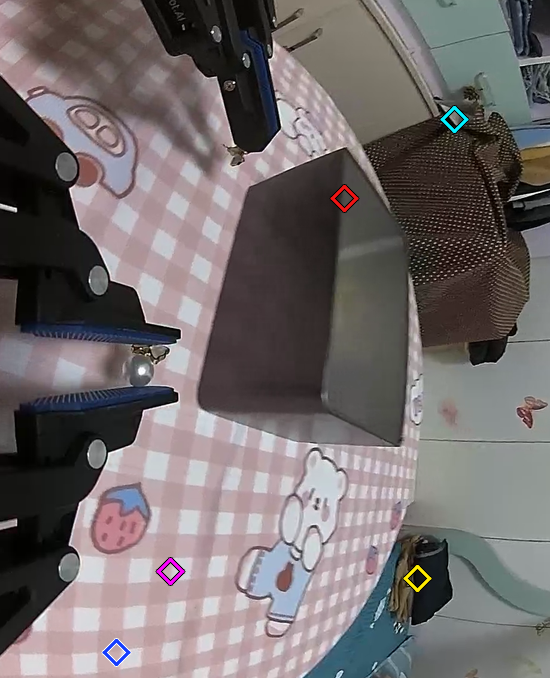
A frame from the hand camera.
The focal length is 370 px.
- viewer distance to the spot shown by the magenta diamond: 14 centimeters
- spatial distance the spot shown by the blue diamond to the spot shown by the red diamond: 24 centimeters
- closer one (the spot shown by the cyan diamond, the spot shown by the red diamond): the spot shown by the red diamond
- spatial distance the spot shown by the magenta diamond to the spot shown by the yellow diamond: 130 centimeters
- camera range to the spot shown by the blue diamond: 11 centimeters
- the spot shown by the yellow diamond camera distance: 105 centimeters
